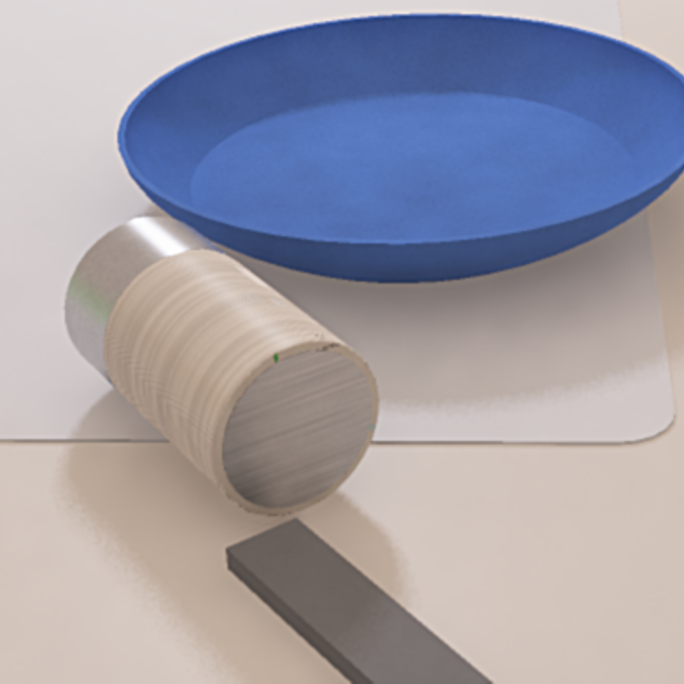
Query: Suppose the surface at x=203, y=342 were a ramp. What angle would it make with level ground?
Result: ~34°.
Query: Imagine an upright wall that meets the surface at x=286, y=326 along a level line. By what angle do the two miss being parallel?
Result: ~79°.
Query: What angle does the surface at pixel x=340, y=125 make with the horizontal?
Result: ~0°.
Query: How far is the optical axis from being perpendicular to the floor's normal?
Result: ~30°.
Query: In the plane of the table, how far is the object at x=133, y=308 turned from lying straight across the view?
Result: ~58°.
